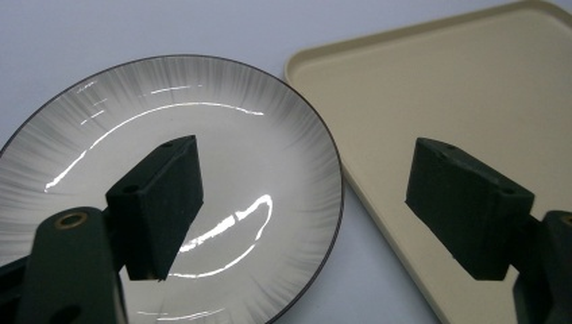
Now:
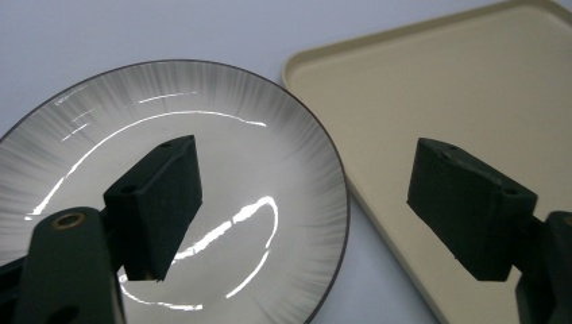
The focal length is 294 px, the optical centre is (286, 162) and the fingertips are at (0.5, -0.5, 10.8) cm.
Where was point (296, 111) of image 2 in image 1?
[296, 104]
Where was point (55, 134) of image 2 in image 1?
[71, 120]
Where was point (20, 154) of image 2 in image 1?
[39, 137]
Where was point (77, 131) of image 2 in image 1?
[91, 119]
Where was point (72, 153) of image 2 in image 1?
[85, 138]
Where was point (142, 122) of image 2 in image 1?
[151, 112]
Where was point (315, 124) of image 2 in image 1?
[313, 116]
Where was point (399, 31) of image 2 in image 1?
[402, 32]
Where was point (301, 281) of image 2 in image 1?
[294, 260]
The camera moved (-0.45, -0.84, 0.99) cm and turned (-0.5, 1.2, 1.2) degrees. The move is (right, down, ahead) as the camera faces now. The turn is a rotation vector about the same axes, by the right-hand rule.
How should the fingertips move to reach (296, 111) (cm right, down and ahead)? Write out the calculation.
In image 1: (296, 104)
Lens distortion: small
Without the rotation = (296, 104) rotated by (0.5, -1.2, -1.2) degrees = (289, 101)
Shift in y = 101 - 111 = -10 px
Pixels from centre = 101 - 162 = -61 px
Depth = (focal length · move down - pixels from centre · move ahead) / shift = (294 · (-0.84) - (-61) · 0.99) / (-10) = (-246.96 - (-60.39)) / (-10) = -186.57 / (-10) = 18.7 cm
Right of the camera = (x - centre x) · depth / focal length = (296 - 286) · 18.7 / 294 = 0.6 cm
Down from the camera = (y - centre y) · depth / focal length = (111 - 162) · 18.7 / 294 = -3.2 cm
From the fingertips = (right, down, depth) - fingertips = (0.6, -3.2, 18.7) - (0.5, -0.5, 10.8) = (0.1, -2.7, 7.9) cm
Between the fingers? no
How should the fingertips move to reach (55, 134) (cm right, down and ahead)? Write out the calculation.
In image 1: (71, 120)
Lens distortion: small
Without the rotation = (71, 120) rotated by (0.5, -1.2, -1.2) degrees = (60, 121)
Shift in y = 121 - 134 = -13 px
Pixels from centre = 121 - 162 = -41 px
Depth = (focal length · move down - pixels from centre · move ahead) / shift = (294 · (-0.84) - (-41) · 0.99) / (-13) = (-246.96 - (-40.59)) / (-13) = -206.37 / (-13) = 15.9 cm
Right of the camera = (x - centre x) · depth / focal length = (55 - 286) · 15.9 / 294 = -12.5 cm
Down from the camera = (y - centre y) · depth / focal length = (134 - 162) · 15.9 / 294 = -1.5 cm
From the fingertips = (right, down, depth) - fingertips = (-12.5, -1.5, 15.9) - (0.5, -0.5, 10.8) = (-13.0, -1.0, 5.1) cm
Between the fingers? no
